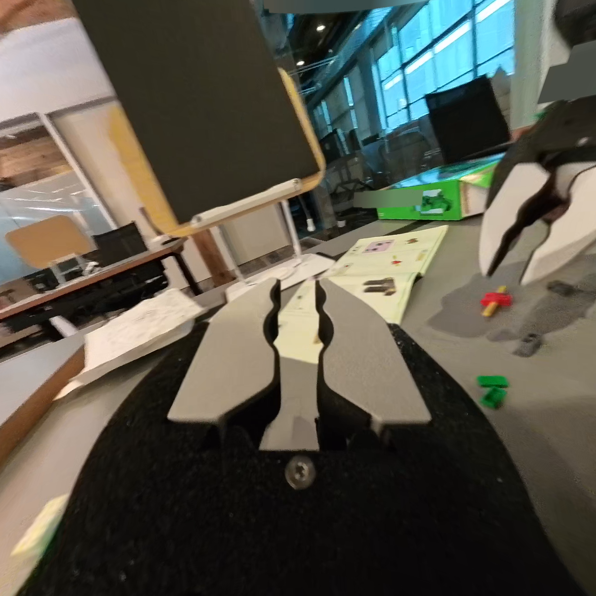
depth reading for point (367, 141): 4.9 meters
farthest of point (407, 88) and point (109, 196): point (407, 88)
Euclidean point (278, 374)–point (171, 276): 4.1 meters
